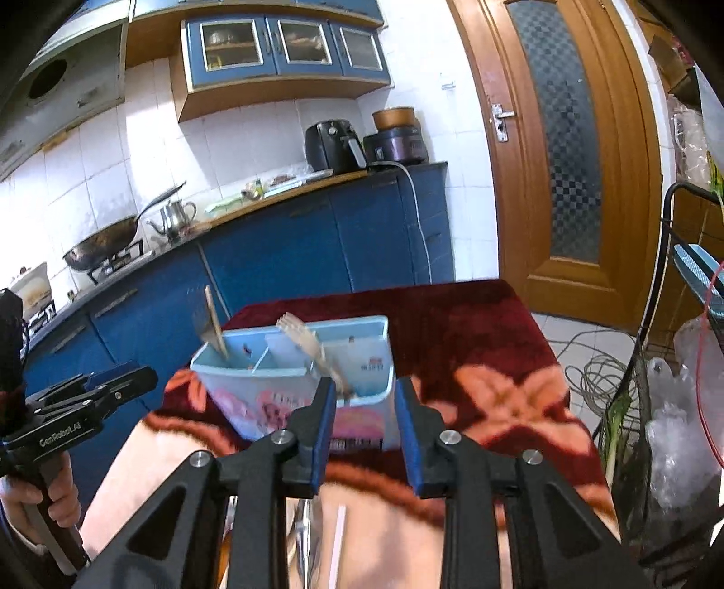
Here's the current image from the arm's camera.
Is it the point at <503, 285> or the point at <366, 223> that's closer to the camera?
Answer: the point at <503, 285>
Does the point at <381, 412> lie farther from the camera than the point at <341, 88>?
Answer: no
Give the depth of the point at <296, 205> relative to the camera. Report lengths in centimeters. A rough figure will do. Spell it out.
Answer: eighty-two centimetres
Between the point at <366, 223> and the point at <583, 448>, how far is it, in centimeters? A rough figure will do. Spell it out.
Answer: one hundred one centimetres
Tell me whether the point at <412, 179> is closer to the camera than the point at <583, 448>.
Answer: no
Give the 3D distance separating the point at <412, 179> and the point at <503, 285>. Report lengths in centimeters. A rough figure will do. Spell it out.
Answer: ninety-two centimetres
